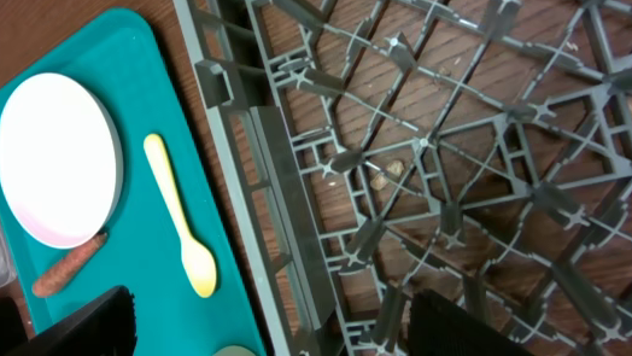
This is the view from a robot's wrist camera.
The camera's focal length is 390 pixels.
Tell me the gap between the fingertips and the dish rack at (464, 202).
8.4 in
